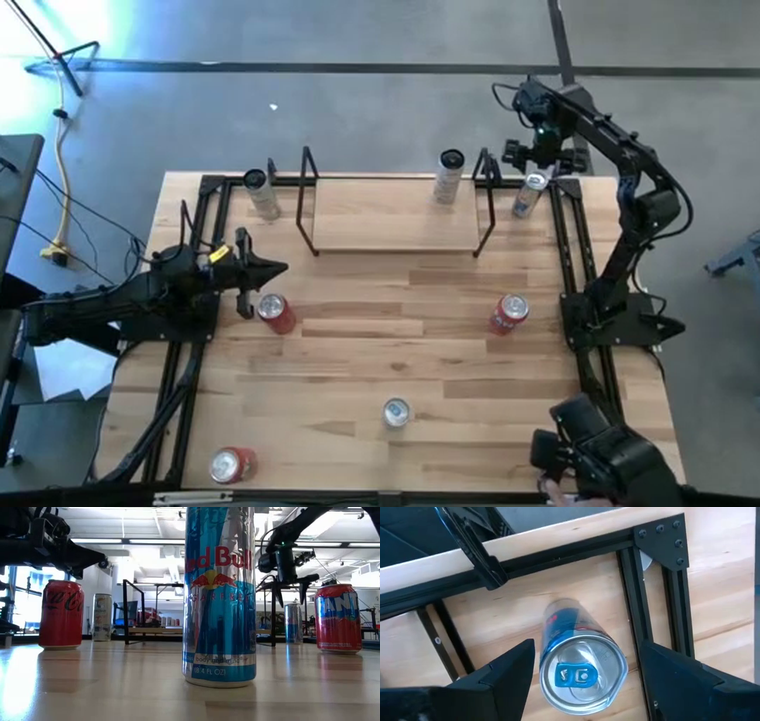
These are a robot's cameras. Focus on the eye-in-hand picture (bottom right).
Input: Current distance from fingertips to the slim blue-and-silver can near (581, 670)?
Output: 16mm
